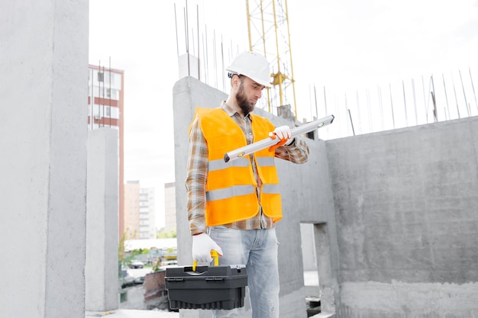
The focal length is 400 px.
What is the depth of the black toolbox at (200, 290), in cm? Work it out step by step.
Endpoints: (165, 284), (247, 284)
Physical size ≈ 32.1 cm
Size in pixels = 247 − 165 = 82 px
Depth = focal length × physical size / size in pixels = 400 × 32.1 / 82 = 156.6 cm
